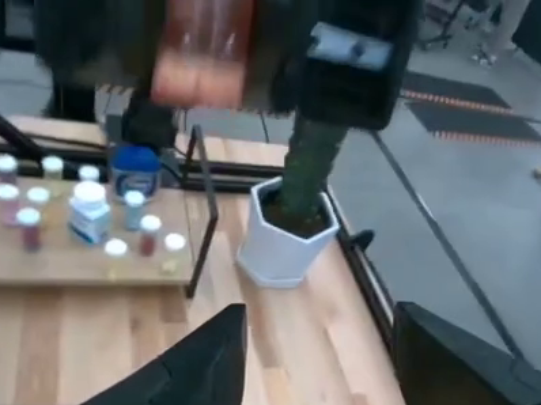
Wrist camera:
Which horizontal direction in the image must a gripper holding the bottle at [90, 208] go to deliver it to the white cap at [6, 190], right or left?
Left.
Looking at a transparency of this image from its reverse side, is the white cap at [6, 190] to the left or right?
Right.
